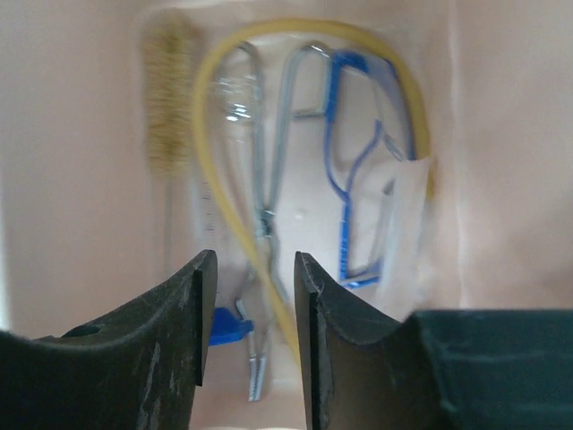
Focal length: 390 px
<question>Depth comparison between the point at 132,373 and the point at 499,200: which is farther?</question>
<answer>the point at 499,200</answer>
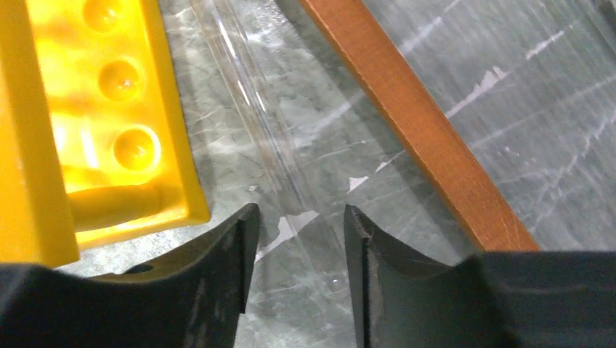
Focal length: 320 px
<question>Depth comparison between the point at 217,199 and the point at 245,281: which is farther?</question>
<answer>the point at 217,199</answer>
